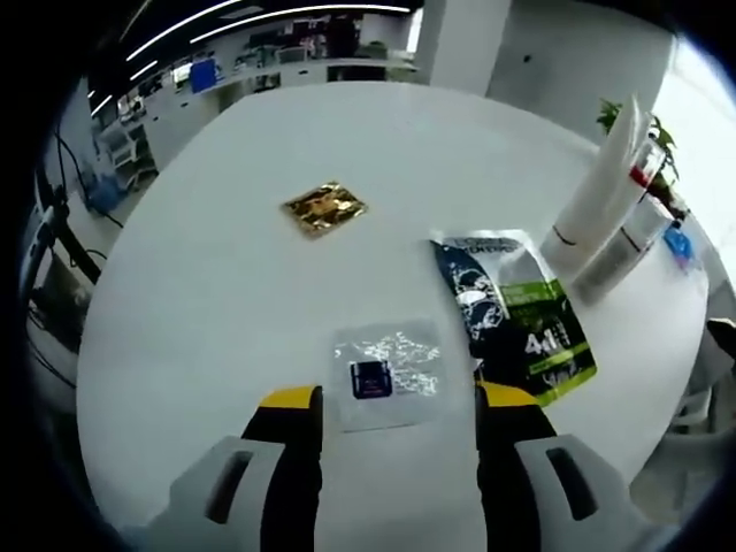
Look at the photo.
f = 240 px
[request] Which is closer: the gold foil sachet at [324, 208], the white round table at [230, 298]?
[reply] The white round table.
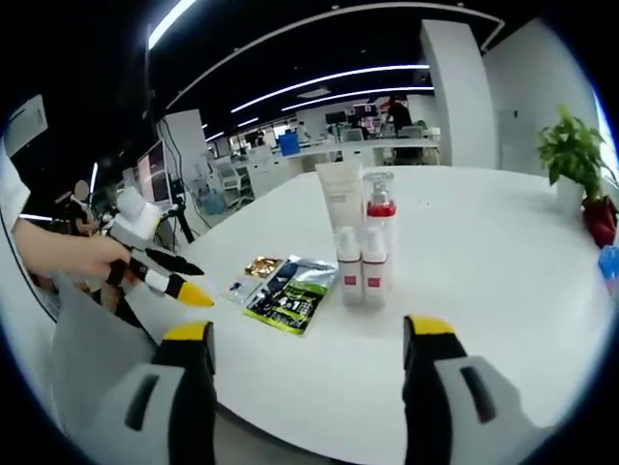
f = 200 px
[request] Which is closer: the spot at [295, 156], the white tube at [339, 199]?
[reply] The white tube at [339, 199].
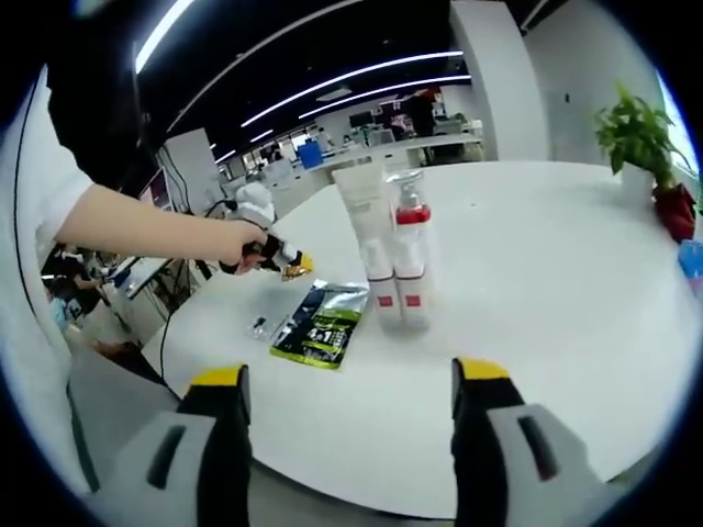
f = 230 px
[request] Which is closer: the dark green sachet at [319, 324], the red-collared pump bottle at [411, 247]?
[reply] The red-collared pump bottle.
